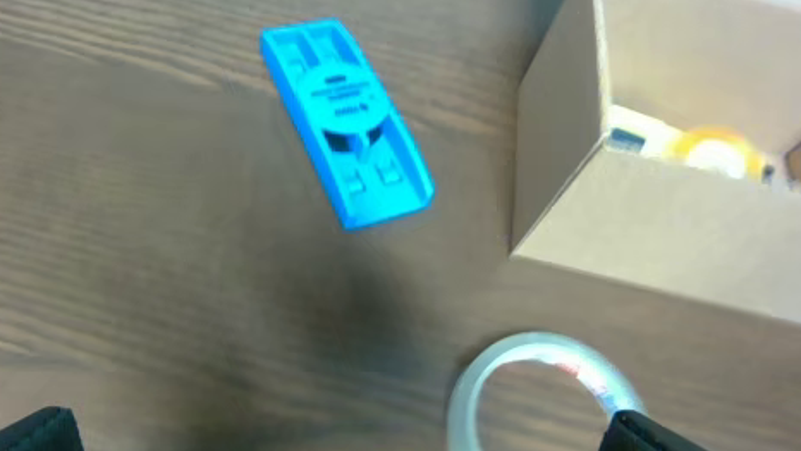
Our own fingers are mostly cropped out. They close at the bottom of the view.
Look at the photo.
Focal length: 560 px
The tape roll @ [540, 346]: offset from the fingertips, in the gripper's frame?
3.9 in to the right, then 3.6 in down, then 5.9 in forward

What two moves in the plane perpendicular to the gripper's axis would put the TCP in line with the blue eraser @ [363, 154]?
0.6 in to the right, then 0.8 in down

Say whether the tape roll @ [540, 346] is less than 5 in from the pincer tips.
no

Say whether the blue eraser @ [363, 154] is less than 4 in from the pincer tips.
no

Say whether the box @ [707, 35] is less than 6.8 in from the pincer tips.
no

